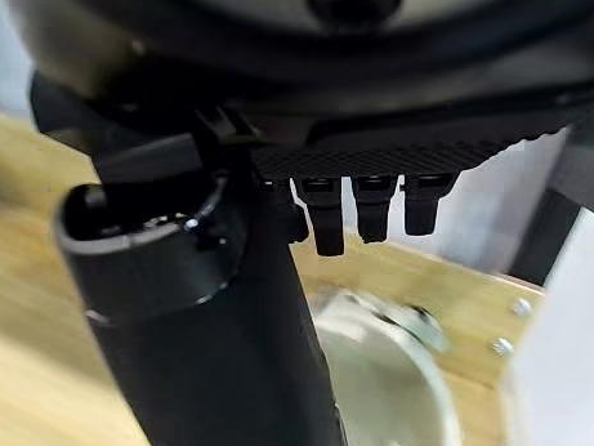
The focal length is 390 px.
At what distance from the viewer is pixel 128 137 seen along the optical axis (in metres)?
0.060

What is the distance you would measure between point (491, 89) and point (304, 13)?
0.025m

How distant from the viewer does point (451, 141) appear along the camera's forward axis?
6.1cm

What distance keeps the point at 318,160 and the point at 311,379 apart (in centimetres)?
4.1

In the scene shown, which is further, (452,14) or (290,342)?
(290,342)

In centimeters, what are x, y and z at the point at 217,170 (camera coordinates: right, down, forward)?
(-1.2, -0.8, 6.0)

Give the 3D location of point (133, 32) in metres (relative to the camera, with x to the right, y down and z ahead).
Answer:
(-0.018, -0.021, 0.048)

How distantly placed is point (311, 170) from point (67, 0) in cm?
3.9

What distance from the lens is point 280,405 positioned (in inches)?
2.73

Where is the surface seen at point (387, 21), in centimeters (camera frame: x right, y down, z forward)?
(1.0, -2.2, 4.5)

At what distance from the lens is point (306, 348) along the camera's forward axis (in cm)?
7.3

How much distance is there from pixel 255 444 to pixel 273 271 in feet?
0.112

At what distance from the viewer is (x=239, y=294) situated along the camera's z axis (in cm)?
6.1

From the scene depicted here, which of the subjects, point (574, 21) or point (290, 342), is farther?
point (290, 342)

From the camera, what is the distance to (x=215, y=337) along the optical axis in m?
0.061

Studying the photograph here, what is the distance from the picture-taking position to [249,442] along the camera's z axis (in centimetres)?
7.1

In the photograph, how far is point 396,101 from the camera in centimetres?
5.3

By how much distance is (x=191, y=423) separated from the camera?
0.067 m

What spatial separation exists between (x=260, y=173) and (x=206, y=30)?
0.087ft
